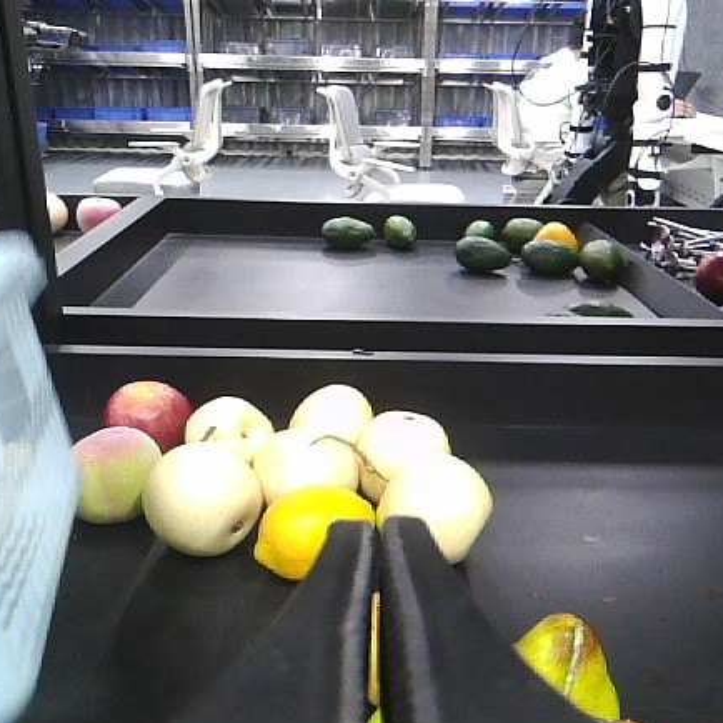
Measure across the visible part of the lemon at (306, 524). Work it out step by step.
Actual span ≈ 7.9 cm
Edges: (260, 562), (348, 490)
Span in the image = √((348 - 260)² + (562 - 490)²) = 114 px
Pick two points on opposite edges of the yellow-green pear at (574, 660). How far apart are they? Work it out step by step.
Actual span ≈ 5.9 cm
Edges: (538, 623), (619, 705)
Span in the image = √((619 - 538)² + (705 - 623)²) = 115 px
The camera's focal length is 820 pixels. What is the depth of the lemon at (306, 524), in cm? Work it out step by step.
Distance from the camera = focal length · actual span / span in the image = 820 · 7.9 / 114 = 56.8 cm
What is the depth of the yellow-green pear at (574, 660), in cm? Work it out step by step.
Distance from the camera = focal length · actual span / span in the image = 820 · 5.9 / 115 = 42.1 cm
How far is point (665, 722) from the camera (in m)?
0.470
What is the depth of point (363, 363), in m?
0.811
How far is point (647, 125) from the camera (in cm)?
223.0
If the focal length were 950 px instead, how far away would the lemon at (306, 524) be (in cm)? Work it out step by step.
Distance from the camera = focal length · actual span / span in the image = 950 · 7.9 / 114 = 65.8 cm
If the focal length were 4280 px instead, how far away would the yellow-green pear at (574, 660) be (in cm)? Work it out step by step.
Distance from the camera = focal length · actual span / span in the image = 4280 · 5.9 / 115 = 219.6 cm
